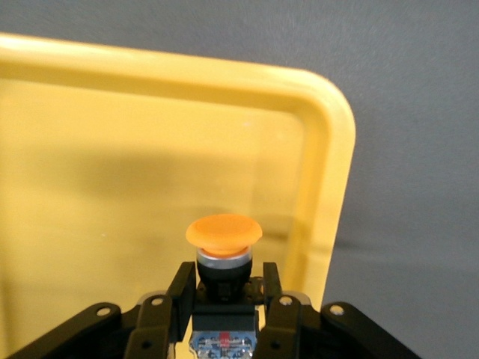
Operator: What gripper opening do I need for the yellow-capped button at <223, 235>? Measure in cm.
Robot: About 3.6 centimeters.
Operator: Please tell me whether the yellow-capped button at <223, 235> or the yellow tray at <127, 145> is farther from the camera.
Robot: The yellow tray.
